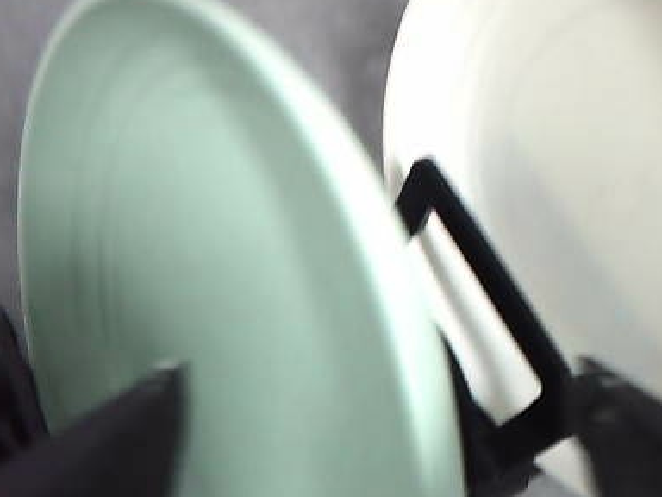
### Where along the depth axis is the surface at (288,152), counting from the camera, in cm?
16.9

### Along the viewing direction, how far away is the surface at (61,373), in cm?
26.5

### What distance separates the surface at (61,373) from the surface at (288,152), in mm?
138

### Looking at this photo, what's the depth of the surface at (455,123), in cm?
29.5

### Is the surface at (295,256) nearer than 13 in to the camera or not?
Yes

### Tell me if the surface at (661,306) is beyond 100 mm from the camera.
Yes

